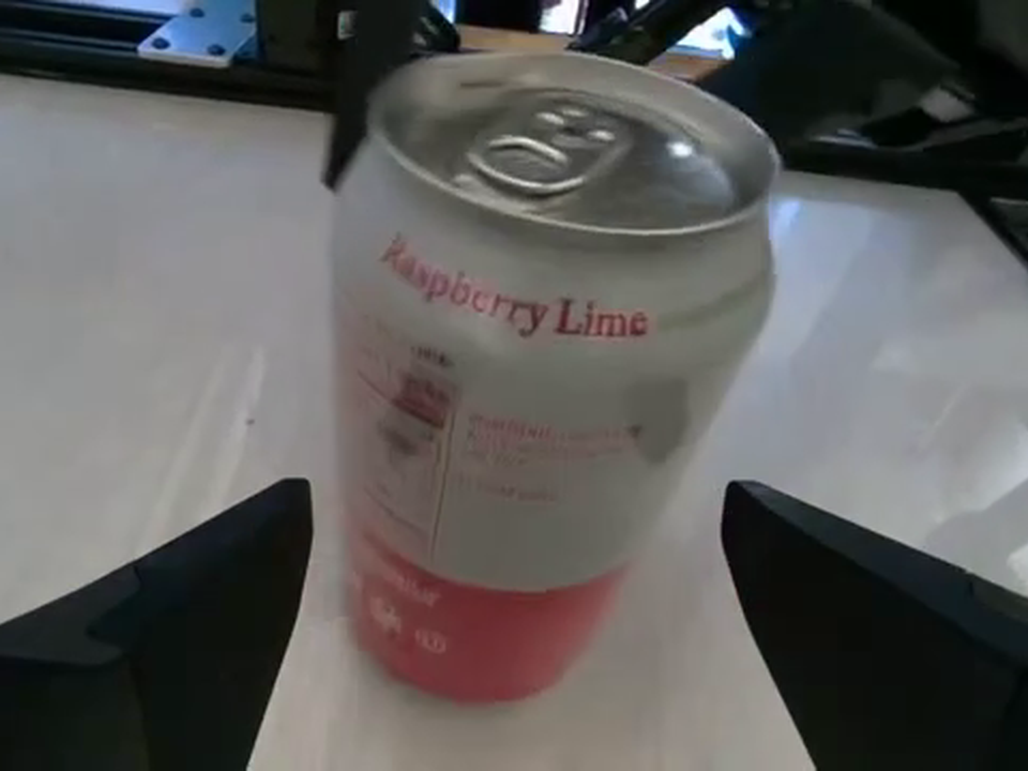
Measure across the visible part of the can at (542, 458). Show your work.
Actual size ≈ 12.7 cm
Edges: (530, 692), (563, 54)
Size in pixels = √((563 - 530)² + (692 - 54)²) = 639 px
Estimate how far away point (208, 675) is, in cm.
7.4
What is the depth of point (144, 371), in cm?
22.5
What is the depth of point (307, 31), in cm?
35.4
